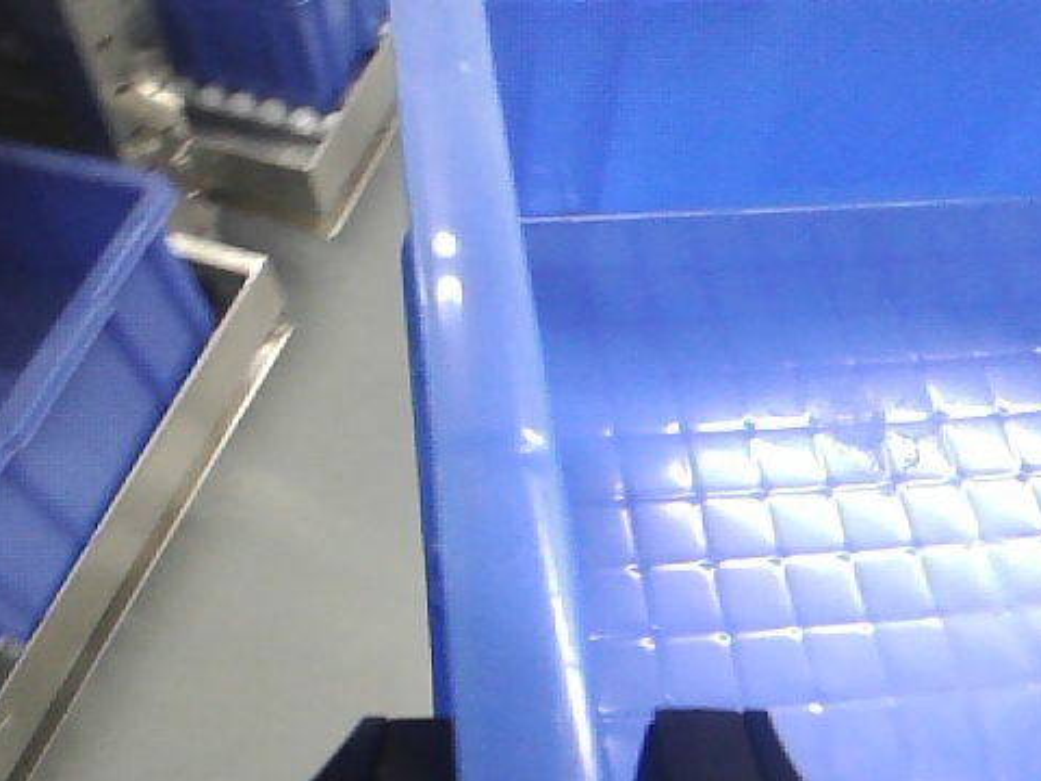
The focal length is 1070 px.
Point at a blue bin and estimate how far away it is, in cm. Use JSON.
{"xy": [16, 434], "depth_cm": 81.6}
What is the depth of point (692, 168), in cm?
34.6
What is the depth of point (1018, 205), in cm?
36.0
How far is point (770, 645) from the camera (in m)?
0.28
